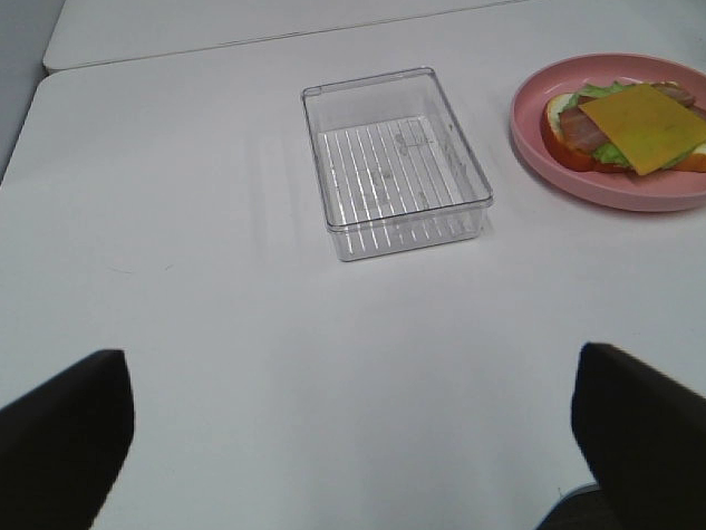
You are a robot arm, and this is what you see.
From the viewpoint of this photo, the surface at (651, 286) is 42.3 centimeters away.
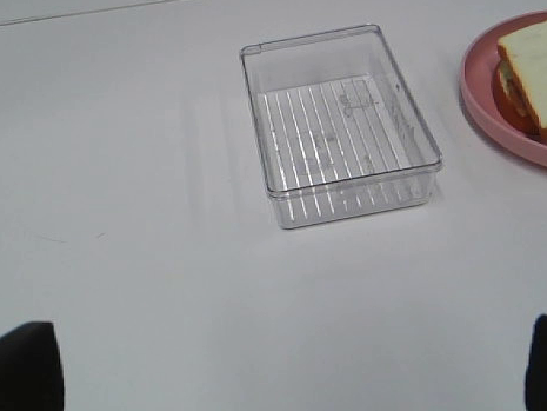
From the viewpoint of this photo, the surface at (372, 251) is 43.8 centimeters away.
